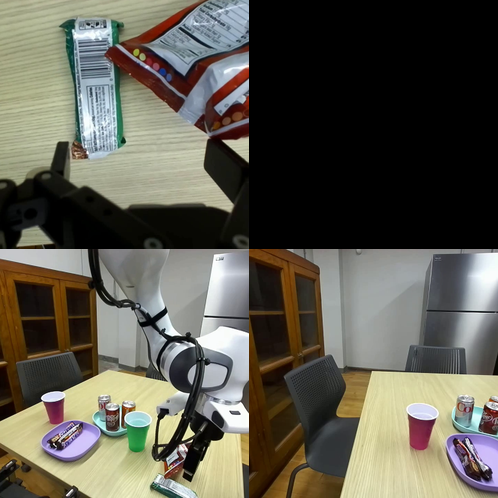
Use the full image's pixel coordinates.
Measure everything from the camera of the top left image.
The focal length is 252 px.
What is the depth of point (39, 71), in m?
0.237
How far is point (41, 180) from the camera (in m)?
0.108
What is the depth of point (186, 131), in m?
0.244
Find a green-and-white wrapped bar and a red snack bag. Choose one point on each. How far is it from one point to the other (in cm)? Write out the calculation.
Green-and-white wrapped bar: at (97, 93), depth ~ 21.5 cm
Red snack bag: at (198, 62), depth ~ 15.4 cm
Offset across the image ~ 6.1 cm
Depth offset = 21.5 - 15.4 = 6.1 cm
Distance = sqrt(offset across the image**2 + depth offset**2) = sqrt(6.1**2 + 6.1**2) = 8.6 cm
